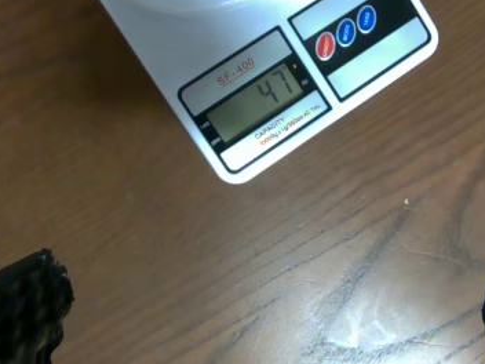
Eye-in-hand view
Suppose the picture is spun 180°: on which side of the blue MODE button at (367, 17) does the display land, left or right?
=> Right.
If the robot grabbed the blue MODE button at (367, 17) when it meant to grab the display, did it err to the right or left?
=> Right.
